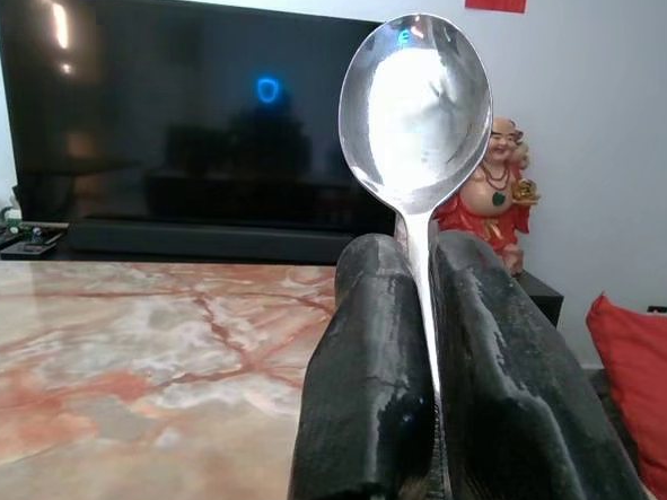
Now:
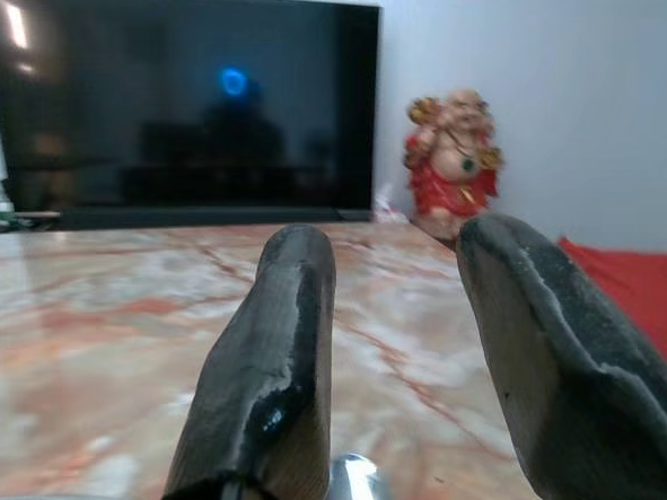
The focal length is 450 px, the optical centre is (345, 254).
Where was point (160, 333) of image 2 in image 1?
[121, 431]
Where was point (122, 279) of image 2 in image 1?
[99, 338]
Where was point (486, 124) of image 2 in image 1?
[520, 156]
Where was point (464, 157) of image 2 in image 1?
[494, 190]
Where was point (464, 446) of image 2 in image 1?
out of view
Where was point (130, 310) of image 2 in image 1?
[96, 389]
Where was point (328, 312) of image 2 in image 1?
on the gripper
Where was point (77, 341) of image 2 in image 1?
[20, 438]
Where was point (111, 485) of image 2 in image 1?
out of view
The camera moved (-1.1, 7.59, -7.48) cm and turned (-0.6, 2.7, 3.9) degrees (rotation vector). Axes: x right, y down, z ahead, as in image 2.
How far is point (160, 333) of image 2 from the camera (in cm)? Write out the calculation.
Same point in image 1: (121, 431)
Lens distortion: small
Without the rotation = (121, 431) rotated by (0.6, -2.7, -3.9) degrees = (108, 446)
Shift in y = 446 - 333 = 113 px
Pixels from centre = 446 - 254 = 192 px
Depth = (focal length * move down - pixels from centre * move ahead) / shift = (450 * 7.59 - 192 * (-7.48)) / 113 = (3415.5 - (-1436.16)) / 113 = 4851.66 / 113 = 42.9 cm
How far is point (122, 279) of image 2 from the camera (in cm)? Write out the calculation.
Same point in image 1: (99, 338)
Lens distortion: small
Without the rotation = (99, 338) rotated by (0.6, -2.7, -3.9) degrees = (78, 353)
Shift in y = 353 - 279 = 74 px
Pixels from centre = 353 - 254 = 99 px
Depth = (focal length * move down - pixels from centre * move ahead) / shift = (450 * 7.59 - 99 * (-7.48)) / 74 = (3415.5 - (-740.52)) / 74 = 4156.02 / 74 = 56.2 cm
